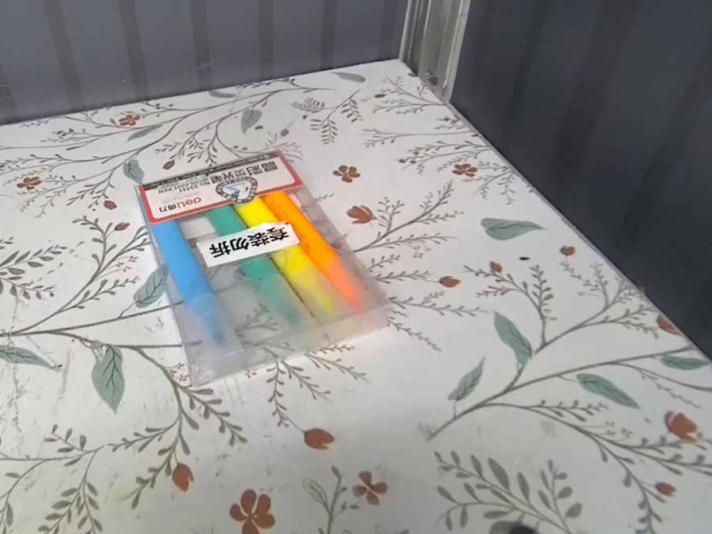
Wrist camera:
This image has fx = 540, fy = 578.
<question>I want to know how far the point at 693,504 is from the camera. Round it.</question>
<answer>I'd estimate 0.23 m.</answer>
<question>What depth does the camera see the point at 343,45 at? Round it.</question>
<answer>The camera is 0.49 m from the point at 343,45.</answer>
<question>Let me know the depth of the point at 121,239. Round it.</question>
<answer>Close to 0.29 m.</answer>
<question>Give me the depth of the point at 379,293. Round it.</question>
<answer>Its depth is about 0.26 m.</answer>
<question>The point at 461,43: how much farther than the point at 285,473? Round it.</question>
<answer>The point at 461,43 sits 0.27 m further back.</answer>
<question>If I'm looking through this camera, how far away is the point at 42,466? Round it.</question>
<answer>Around 0.20 m.</answer>
